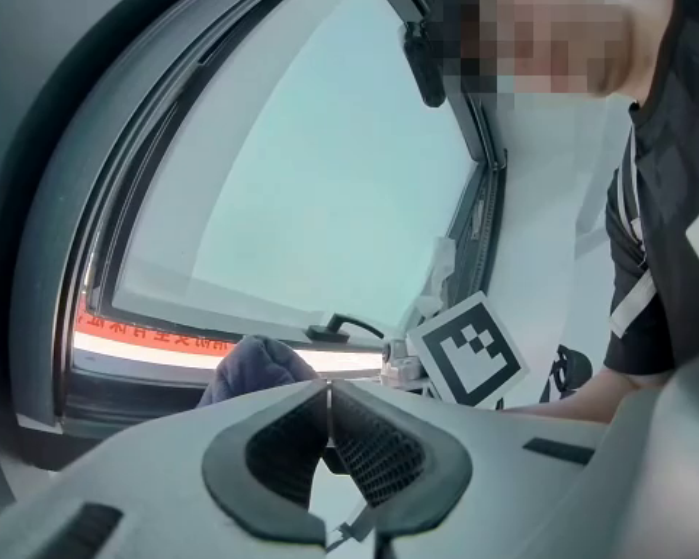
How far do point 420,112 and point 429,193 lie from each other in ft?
0.715

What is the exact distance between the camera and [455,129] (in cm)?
59.1

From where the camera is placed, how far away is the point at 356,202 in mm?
419

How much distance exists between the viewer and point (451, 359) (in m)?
0.124

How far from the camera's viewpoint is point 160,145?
156 millimetres

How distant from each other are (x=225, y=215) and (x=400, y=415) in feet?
1.004

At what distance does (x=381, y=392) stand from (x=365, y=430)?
18 mm

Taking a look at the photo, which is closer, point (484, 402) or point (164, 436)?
point (164, 436)

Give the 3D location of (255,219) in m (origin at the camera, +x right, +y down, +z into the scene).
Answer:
(-0.139, -0.089, 0.300)

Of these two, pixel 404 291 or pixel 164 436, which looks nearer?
pixel 164 436

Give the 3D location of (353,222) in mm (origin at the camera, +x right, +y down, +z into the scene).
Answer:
(10, -114, 432)

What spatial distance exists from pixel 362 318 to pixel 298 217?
0.314 metres

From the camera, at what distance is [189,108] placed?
16.0 centimetres

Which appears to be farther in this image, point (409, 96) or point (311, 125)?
point (409, 96)

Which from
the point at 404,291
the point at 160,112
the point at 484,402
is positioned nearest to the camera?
the point at 484,402

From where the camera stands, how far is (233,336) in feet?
0.931

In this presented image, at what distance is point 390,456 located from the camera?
0.225 ft

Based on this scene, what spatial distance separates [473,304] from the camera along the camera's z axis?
0.459ft

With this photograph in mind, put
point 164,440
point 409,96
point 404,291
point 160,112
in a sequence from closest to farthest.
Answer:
1. point 164,440
2. point 160,112
3. point 409,96
4. point 404,291

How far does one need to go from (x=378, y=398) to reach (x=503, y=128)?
93.5 cm

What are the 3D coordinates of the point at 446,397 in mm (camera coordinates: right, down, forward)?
(57, 67, 114)

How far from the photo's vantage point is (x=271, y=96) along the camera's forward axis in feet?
0.807

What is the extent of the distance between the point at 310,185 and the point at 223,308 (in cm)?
24.6
